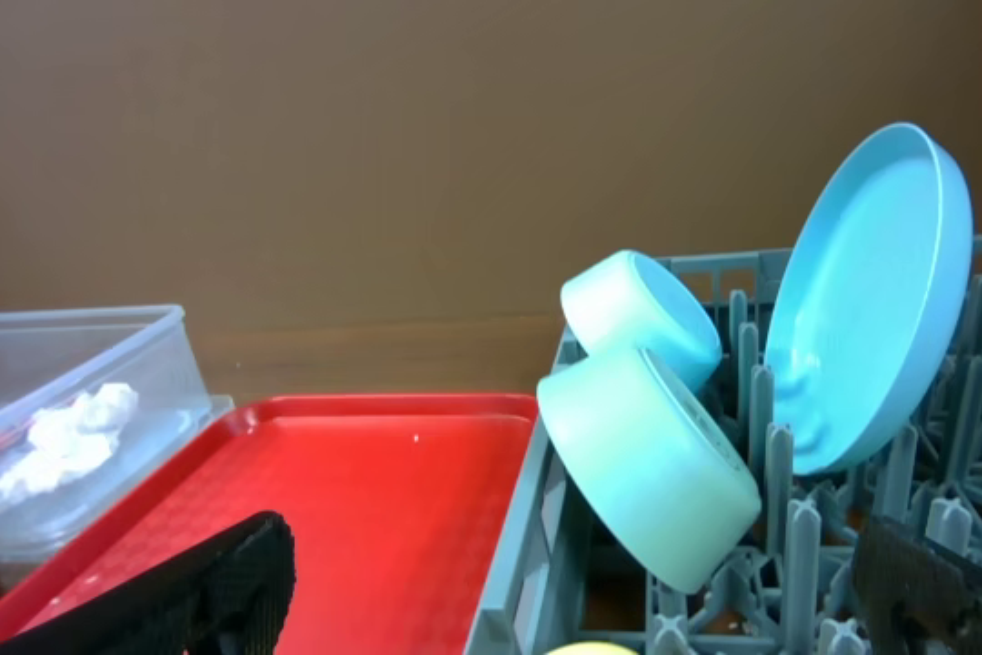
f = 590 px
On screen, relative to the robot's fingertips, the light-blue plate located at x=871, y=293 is higher.
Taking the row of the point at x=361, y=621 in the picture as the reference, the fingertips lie above it.
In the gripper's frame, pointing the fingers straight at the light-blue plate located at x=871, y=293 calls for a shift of 169 millimeters right and 51 millimeters down.
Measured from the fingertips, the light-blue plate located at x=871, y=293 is 299 millimeters away.
